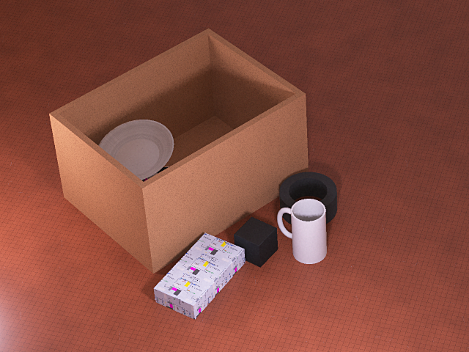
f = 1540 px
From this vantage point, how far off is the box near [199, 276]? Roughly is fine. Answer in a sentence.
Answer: Along the camera's viewing axis, the box near [199, 276] is 10 feet out.
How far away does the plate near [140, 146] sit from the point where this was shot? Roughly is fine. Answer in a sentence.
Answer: From the lens, the plate near [140, 146] is about 10 feet away.
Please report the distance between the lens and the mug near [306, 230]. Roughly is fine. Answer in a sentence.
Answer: The camera is separated from the mug near [306, 230] by 10 feet.
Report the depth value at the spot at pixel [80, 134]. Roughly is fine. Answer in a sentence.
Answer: In camera coordinates, the spot at pixel [80, 134] has a depth of 10 feet.
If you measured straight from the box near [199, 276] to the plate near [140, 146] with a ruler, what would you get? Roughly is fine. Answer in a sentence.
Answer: The plate near [140, 146] lies at a distance from the box near [199, 276] of about 1 foot.
